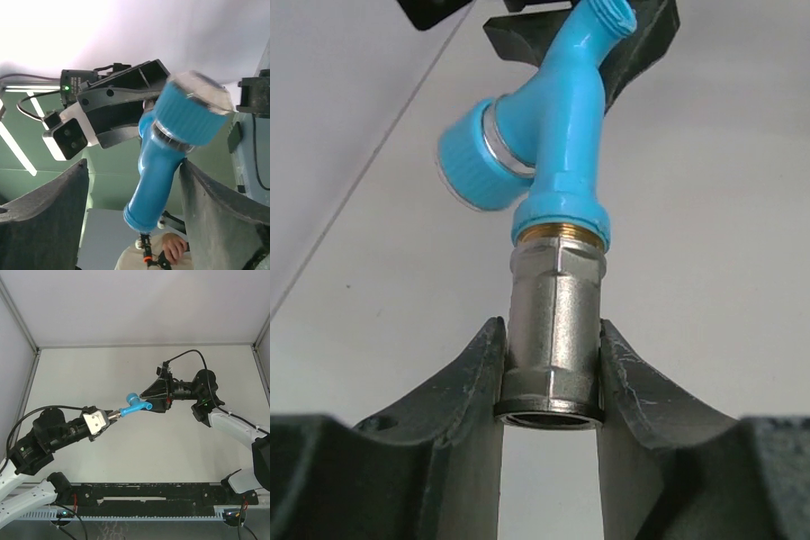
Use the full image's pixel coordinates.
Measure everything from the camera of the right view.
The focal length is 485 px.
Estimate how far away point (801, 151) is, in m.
0.46
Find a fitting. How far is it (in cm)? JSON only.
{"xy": [556, 326], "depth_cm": 12.2}
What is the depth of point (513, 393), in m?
0.11
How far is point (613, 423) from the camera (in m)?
0.09
